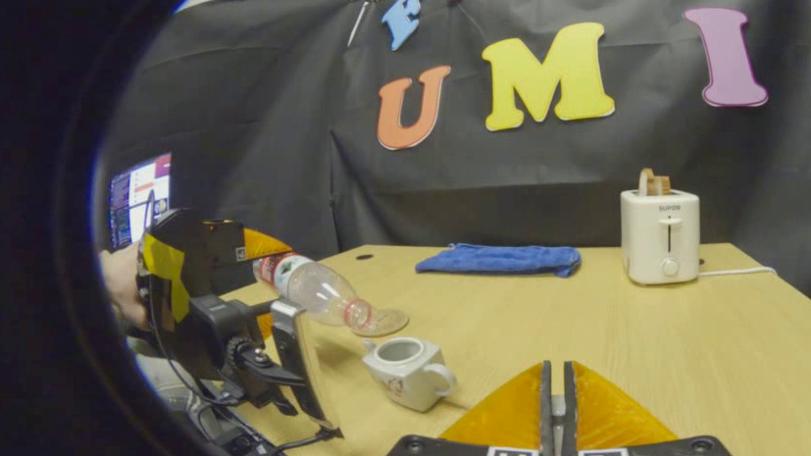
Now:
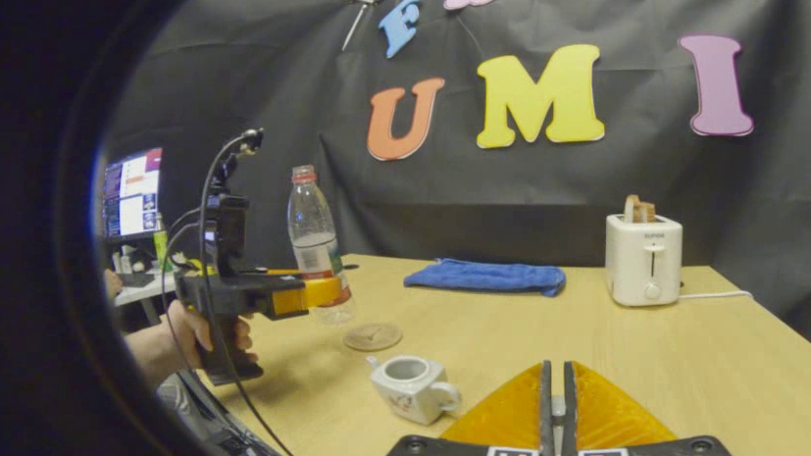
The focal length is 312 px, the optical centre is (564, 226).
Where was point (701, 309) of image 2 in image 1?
[722, 286]
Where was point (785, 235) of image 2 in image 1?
[806, 210]
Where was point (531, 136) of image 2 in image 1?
[539, 116]
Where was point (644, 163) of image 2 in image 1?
[657, 136]
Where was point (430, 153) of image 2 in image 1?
[440, 139]
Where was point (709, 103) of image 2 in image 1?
[720, 74]
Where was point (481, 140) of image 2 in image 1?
[490, 123]
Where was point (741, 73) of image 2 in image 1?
[750, 44]
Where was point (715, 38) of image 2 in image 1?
[720, 11]
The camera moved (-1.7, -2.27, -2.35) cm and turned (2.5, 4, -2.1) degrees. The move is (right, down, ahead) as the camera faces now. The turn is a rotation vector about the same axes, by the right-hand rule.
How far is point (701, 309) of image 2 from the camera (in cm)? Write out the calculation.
Match in image 1: (722, 286)
Lens distortion: too large to triangulate
Estimated depth: about 49.4 cm
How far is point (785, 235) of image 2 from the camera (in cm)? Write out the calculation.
Match in image 1: (806, 210)
Lens distortion: too large to triangulate
Estimated depth: about 60.1 cm
